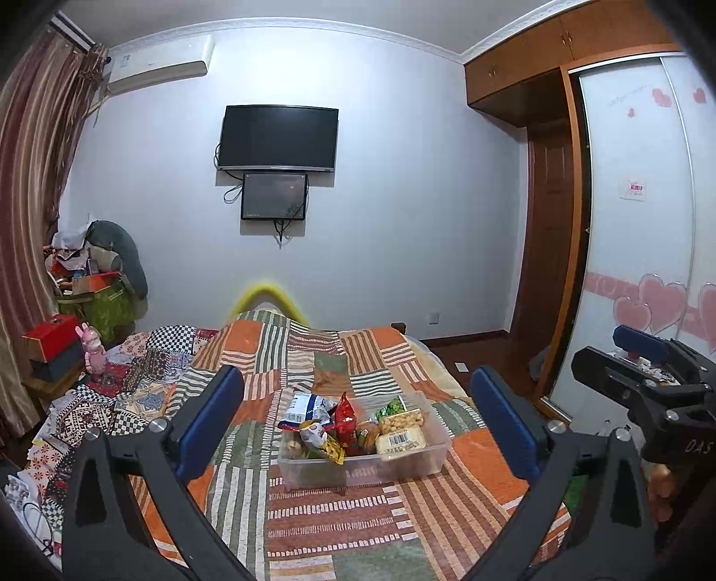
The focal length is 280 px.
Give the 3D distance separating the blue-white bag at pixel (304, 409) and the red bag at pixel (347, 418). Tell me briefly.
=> Roughly 0.070 m in a straight line.
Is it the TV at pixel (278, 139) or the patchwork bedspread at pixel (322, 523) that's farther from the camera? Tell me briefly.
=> Looks like the TV.
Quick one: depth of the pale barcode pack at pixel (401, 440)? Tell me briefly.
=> Approximately 0.367 m.
